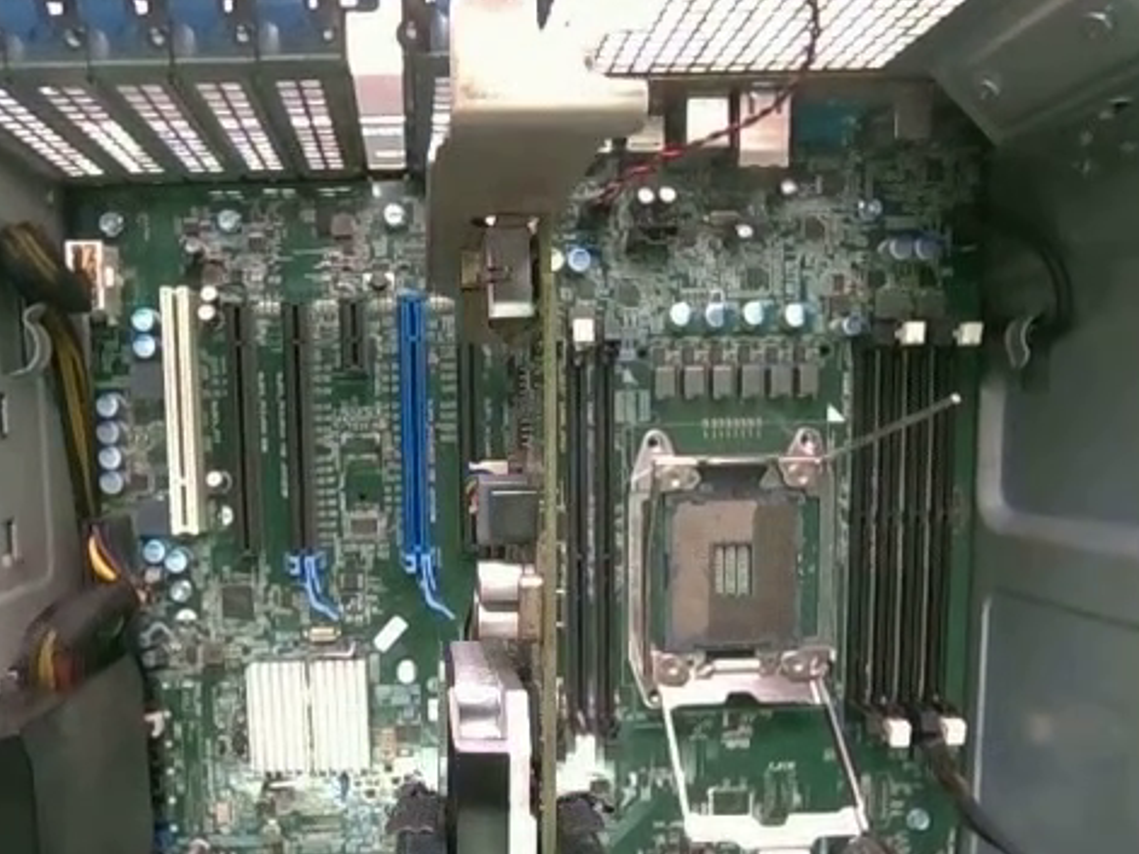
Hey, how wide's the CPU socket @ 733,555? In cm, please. 7.7
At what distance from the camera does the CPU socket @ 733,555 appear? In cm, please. 35.3
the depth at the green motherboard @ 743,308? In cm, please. 33.8
